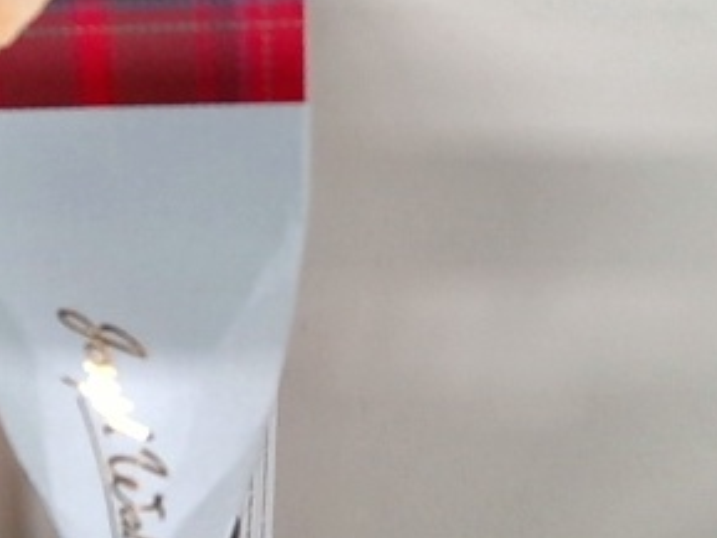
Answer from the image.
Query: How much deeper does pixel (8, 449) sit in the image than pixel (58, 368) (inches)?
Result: about 4.3 inches
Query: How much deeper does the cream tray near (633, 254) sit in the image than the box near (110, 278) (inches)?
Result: about 5.3 inches
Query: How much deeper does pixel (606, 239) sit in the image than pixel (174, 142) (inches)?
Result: about 5.3 inches
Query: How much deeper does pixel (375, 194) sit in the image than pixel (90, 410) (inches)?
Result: about 4.5 inches
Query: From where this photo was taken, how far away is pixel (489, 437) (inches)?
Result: about 9.5 inches
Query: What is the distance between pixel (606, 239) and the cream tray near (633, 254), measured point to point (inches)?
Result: about 0.3 inches
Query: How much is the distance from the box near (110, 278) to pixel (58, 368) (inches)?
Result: about 0.5 inches
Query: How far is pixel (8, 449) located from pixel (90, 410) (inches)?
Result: about 4.8 inches
